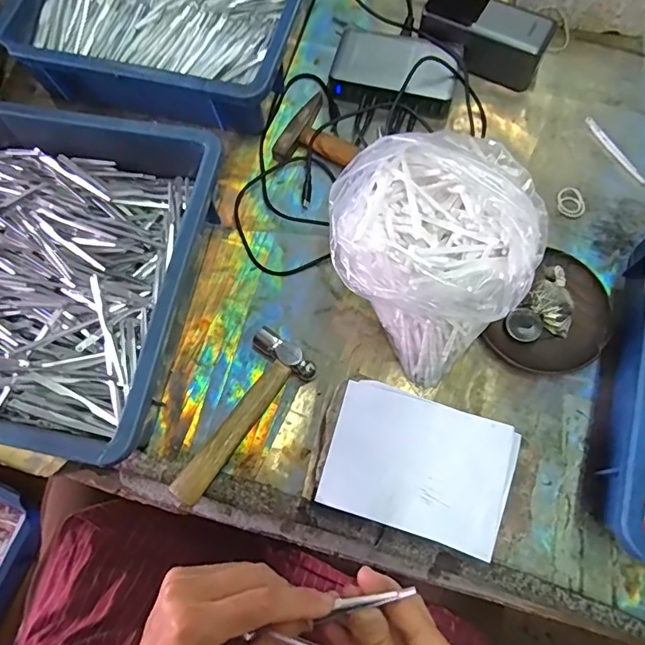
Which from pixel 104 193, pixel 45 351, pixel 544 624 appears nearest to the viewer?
pixel 45 351

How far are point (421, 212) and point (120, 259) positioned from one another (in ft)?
0.900

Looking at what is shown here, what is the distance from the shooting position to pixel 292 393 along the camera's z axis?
1.409ft

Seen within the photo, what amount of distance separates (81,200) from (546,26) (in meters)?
0.485

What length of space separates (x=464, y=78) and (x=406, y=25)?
104mm

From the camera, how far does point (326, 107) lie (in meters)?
0.524

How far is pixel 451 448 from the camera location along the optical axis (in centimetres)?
37.1

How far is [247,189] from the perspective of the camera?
491mm

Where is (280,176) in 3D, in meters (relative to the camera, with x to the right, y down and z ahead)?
(-0.042, -0.149, 0.500)

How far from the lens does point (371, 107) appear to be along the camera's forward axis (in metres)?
0.507

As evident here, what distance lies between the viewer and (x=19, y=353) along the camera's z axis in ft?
1.351

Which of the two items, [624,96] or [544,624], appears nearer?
[624,96]

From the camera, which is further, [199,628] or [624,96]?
[624,96]

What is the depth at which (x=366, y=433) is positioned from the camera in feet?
1.226

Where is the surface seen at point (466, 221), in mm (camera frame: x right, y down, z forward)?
(101, -71, 344)

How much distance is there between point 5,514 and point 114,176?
0.448m

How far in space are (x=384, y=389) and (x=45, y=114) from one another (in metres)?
0.396

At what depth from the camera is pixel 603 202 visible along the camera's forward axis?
476mm

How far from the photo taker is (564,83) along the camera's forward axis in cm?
52.3

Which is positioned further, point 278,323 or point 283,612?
point 278,323

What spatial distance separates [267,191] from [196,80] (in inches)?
4.60

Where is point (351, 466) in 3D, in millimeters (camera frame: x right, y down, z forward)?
(22, 107, 366)

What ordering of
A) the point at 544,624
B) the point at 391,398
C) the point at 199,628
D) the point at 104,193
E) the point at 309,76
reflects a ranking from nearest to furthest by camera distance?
the point at 199,628 < the point at 391,398 < the point at 104,193 < the point at 309,76 < the point at 544,624
